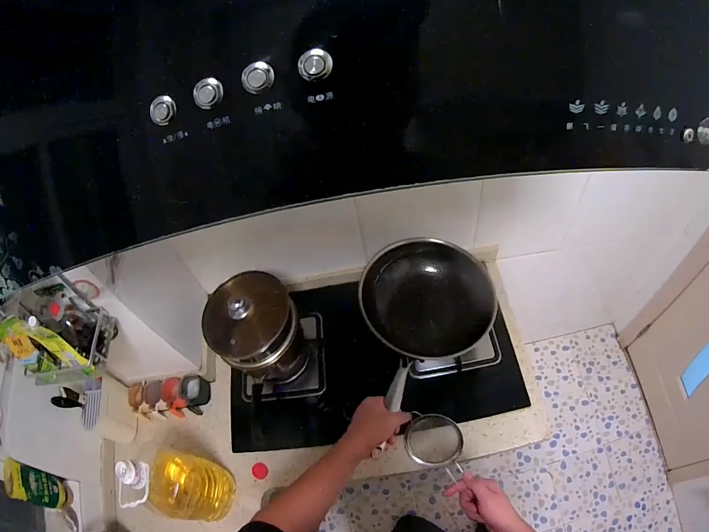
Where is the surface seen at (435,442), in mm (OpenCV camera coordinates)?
(168, 396, 753)

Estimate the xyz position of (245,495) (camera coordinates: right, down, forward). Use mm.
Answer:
(-301, 548, 764)

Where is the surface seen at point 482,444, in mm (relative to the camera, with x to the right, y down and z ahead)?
(287, 421, 763)

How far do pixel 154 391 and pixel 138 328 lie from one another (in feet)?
0.787

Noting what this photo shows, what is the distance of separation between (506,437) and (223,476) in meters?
0.697

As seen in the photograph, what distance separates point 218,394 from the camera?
0.958 meters

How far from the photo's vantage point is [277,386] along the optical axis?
2.849ft

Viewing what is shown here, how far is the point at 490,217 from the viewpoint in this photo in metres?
0.953

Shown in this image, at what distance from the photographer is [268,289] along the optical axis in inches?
31.13

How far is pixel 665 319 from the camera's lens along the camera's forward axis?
1.172 metres

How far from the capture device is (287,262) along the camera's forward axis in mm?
1016

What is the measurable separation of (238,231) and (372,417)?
2.109 feet

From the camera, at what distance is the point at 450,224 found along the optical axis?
946 mm

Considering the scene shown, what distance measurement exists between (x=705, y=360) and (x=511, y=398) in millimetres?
1036

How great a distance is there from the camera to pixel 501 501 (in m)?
0.453

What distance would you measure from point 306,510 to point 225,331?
449 mm

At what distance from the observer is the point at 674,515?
36.41 inches
